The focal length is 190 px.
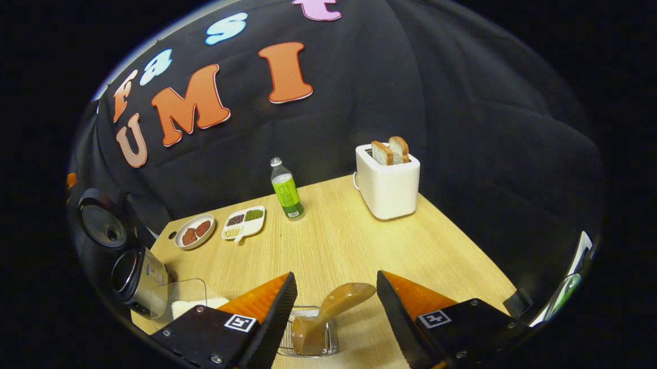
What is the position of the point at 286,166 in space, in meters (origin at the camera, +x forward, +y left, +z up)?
(0.720, 0.168, 0.084)

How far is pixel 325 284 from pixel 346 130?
0.610 m

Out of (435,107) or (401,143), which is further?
(435,107)

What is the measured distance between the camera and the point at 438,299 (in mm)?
77

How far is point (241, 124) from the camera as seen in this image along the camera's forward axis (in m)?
0.604

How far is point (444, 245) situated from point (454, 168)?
0.455 meters

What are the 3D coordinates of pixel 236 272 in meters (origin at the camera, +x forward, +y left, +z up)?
(0.362, 0.231, -0.243)

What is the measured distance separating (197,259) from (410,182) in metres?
0.663

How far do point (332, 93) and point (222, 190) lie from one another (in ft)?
2.128

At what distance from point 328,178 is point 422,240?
50.5 centimetres

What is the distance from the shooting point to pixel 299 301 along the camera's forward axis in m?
0.273

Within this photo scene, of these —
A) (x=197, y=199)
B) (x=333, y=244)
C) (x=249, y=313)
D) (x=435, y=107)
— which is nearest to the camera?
(x=249, y=313)

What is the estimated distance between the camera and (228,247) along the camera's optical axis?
458 mm

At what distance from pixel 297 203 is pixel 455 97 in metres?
0.723

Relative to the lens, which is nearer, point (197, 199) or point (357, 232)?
point (357, 232)

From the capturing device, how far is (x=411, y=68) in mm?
579

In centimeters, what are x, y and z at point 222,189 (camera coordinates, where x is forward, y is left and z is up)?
(71.0, 46.8, -1.5)

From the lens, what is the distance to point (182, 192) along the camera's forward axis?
671 millimetres

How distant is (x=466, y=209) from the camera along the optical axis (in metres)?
0.586

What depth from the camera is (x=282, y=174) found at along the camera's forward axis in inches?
18.66

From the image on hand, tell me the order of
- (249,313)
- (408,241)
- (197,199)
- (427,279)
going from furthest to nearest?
(197,199) > (408,241) > (427,279) > (249,313)

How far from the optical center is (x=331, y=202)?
58.5 centimetres
